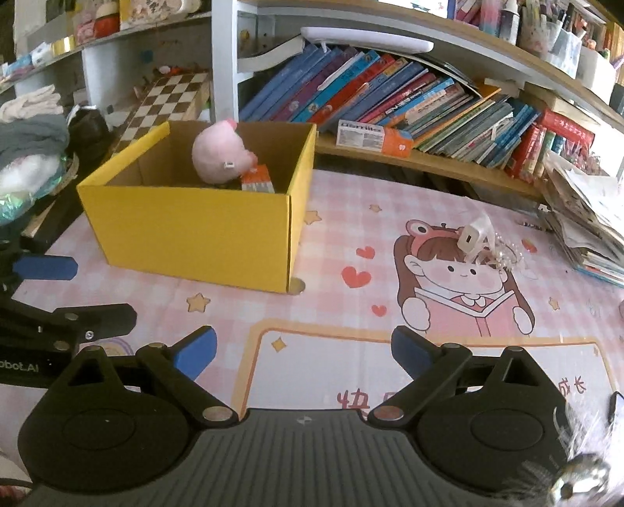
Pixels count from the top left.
> Taking the point at [408, 265] as the closer one, how much farther is the point at [412, 137]?
Approx. 18.6 centimeters
> Taking the point at [137, 249] as the closer one, how much farther is the point at [523, 112]?
Approx. 15.2 centimeters
> Taking the point at [205, 498] as the closer one, how much farther is the point at [344, 14]?
Approx. 38.3 centimeters
> The point at [408, 265] from the point at [96, 300], distance?
Approx. 38.4 centimeters
> Calculate the distance from the point at [205, 498] to the point at [137, 249].
Approx. 31.0 centimeters
> Depth to the point at [96, 300], please.
Approx. 27.8 centimeters
